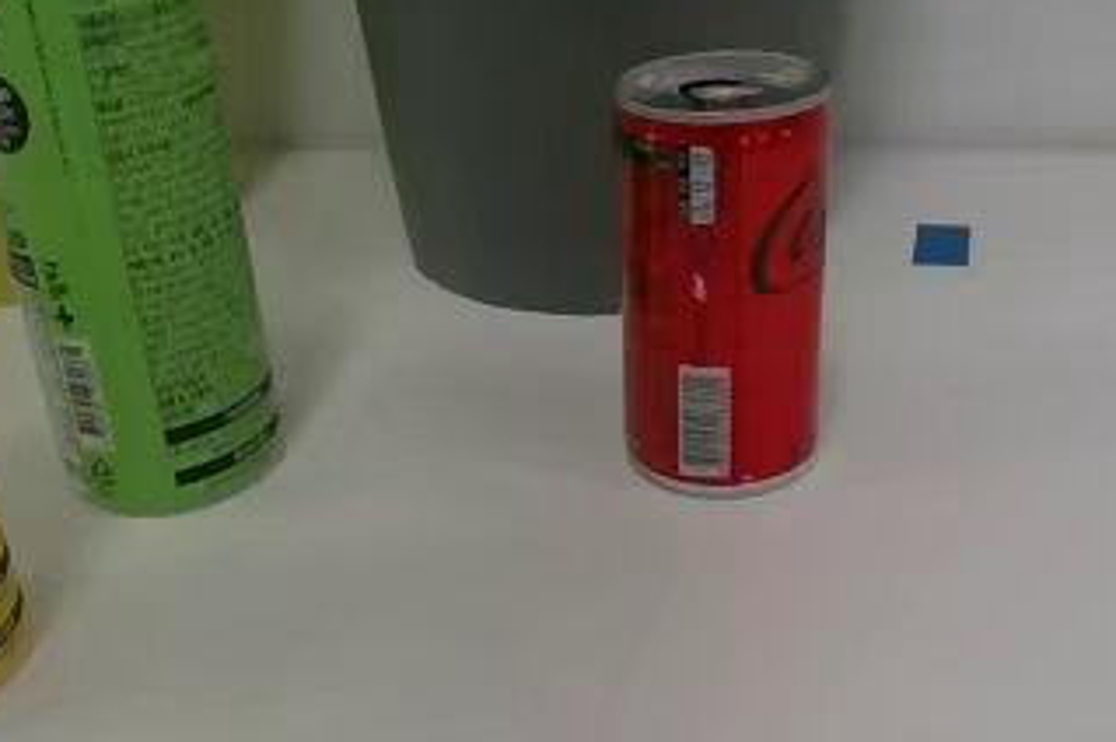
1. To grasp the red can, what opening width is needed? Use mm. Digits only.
49
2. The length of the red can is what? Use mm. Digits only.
112
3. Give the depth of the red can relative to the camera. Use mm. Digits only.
328
